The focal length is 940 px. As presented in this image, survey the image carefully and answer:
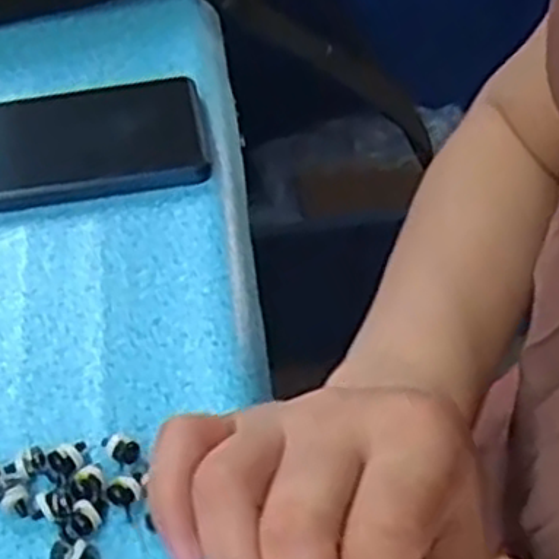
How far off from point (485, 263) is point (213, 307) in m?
0.131

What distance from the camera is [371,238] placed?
116.9 centimetres

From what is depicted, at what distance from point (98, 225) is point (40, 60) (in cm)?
14.5

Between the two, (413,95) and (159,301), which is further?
(413,95)

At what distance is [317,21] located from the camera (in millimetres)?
1550

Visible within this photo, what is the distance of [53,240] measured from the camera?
0.481m

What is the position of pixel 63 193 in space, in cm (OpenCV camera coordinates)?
(-11.5, -4.6, 49.3)

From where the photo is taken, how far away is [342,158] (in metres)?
1.609

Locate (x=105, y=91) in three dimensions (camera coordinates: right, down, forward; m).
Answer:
(-0.100, -0.108, 0.542)

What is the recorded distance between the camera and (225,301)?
1.490 ft

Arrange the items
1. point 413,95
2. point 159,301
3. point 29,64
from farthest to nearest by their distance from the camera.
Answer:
point 413,95 → point 29,64 → point 159,301

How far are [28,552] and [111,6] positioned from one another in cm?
37.3

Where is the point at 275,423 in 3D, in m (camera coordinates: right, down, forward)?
(-0.001, 0.040, 0.259)

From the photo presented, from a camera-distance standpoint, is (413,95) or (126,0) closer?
(126,0)

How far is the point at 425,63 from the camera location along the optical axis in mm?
1652

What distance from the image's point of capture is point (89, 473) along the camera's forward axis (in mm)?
381

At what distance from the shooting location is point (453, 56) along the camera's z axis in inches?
65.43

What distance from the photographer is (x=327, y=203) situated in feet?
5.008

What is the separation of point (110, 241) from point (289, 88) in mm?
1181

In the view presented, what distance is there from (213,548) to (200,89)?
1.199 feet

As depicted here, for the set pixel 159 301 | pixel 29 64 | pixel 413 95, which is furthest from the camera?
pixel 413 95

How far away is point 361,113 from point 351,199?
210mm
